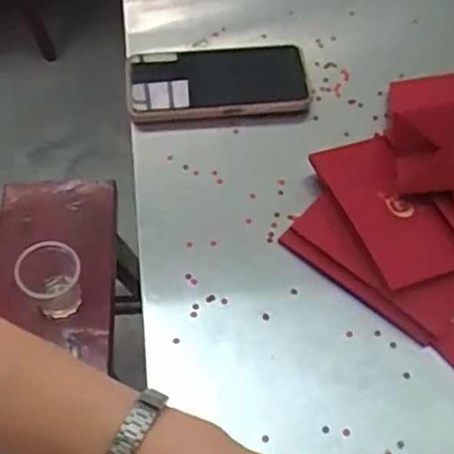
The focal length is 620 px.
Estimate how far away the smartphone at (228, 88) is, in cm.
57.4
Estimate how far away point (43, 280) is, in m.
0.710
